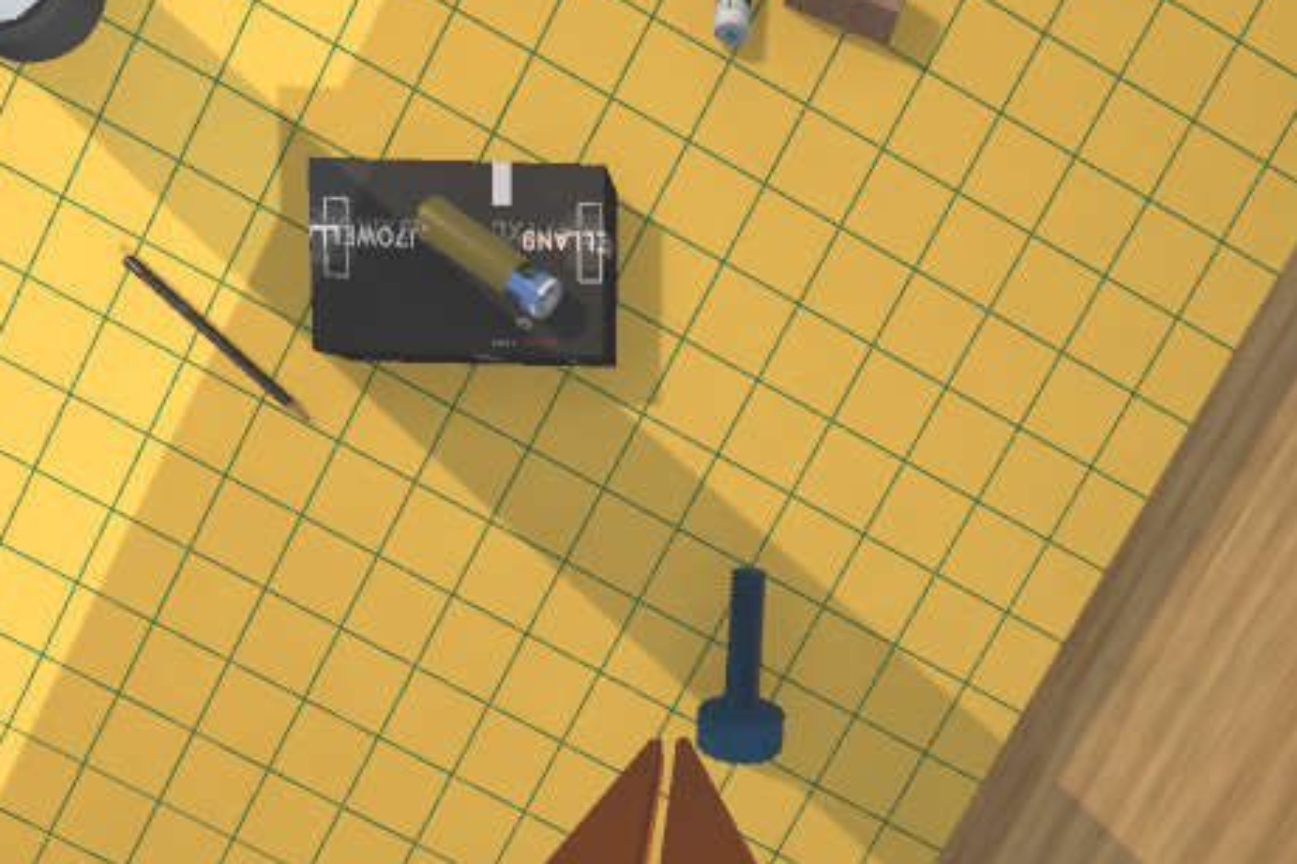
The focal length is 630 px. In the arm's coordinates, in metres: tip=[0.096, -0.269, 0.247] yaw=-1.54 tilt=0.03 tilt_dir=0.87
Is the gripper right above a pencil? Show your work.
Pencil: at (212, 333)
Spot straight below the gripper: (711, 557)
Offset right in the picture ≈ -0.271 m
Offset up in the picture ≈ 0.132 m
Picture right, in the arm's axes = (cos(yaw), sin(yaw)) = (cos(-1.54), sin(-1.54)) = (0.031, -1.000)
Picture up, in the arm's axes = (-sin(yaw), cos(yaw)) = (1.000, 0.031)
Move = offset right · picture right + offset up · picture up = -0.271 · (0.031, -1.000) + 0.132 · (1.000, 0.031) = (0.124, 0.275) m
Target = tip + move = (0.096, -0.269) + (0.124, 0.275) = (0.220, 0.006) m
Distance to move = √(0.124² + 0.275²) = 0.302 m
Lined up (within 0.02 m)? 0.302 ≥ 0.02, so no
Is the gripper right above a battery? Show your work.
Battery: at (488, 257)
Spot straight below the gripper: (711, 557)
Offset right in the picture ≈ -0.099 m
Offset up in the picture ≈ 0.154 m
Picture right, in the arm's axes = (cos(yaw), sin(yaw)) = (cos(-1.54), sin(-1.54)) = (0.031, -1.000)
Picture up, in the arm's axes = (-sin(yaw), cos(yaw)) = (1.000, 0.031)
Move = offset right · picture right + offset up · picture up = -0.099 · (0.031, -1.000) + 0.154 · (1.000, 0.031) = (0.151, 0.104) m
Target = tip + move = (0.096, -0.269) + (0.151, 0.104) = (0.247, -0.165) m
Distance to move = √(0.151² + 0.104²) = 0.183 m
Lined up (within 0.02 m)? 0.183 ≥ 0.02, so no
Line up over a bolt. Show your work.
Bolt: at (741, 716)
Spot straight below the gripper: (711, 557)
Offset right in the picture ≈ 0.015 m
Offset up in the picture ≈ -0.080 m
Picture right, in the arm's axes = (cos(yaw), sin(yaw)) = (cos(-1.54), sin(-1.54)) = (0.031, -1.000)
Picture up, in the arm's axes = (-sin(yaw), cos(yaw)) = (1.000, 0.031)
Move = offset right · picture right + offset up · picture up = 0.015 · (0.031, -1.000) + (-0.080) · (1.000, 0.031) = (-0.080, -0.017) m
Target = tip + move = (0.096, -0.269) + (-0.080, -0.017) = (0.016, -0.286) m
Distance to move = √((-0.080)² + (-0.017)²) = 0.082 m
Lined up before moving (within 0.02 m)? 0.082 ≥ 0.02, so no
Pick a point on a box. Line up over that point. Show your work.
Box: at (440, 299)
Spot straight below the gripper: (711, 557)
Offset right in the picture ≈ -0.132 m
Offset up in the picture ≈ 0.140 m
Picture right, in the arm's axes = (cos(yaw), sin(yaw)) = (cos(-1.54), sin(-1.54)) = (0.031, -1.000)
Picture up, in the arm's axes = (-sin(yaw), cos(yaw)) = (1.000, 0.031)
Move = offset right · picture right + offset up · picture up = -0.132 · (0.031, -1.000) + 0.140 · (1.000, 0.031) = (0.136, 0.136) m
Target = tip + move = (0.096, -0.269) + (0.136, 0.136) = (0.232, -0.133) m
Distance to move = √(0.136² + 0.136²) = 0.192 m
Lined up before moving (within 0.02 m)? 0.192 ≥ 0.02, so no
